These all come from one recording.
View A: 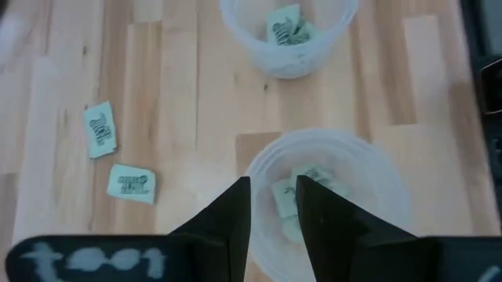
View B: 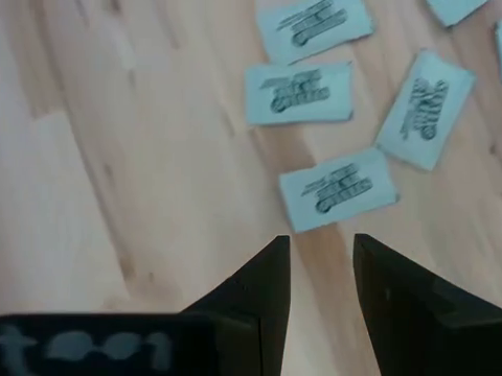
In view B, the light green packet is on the right.
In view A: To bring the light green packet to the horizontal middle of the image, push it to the right.
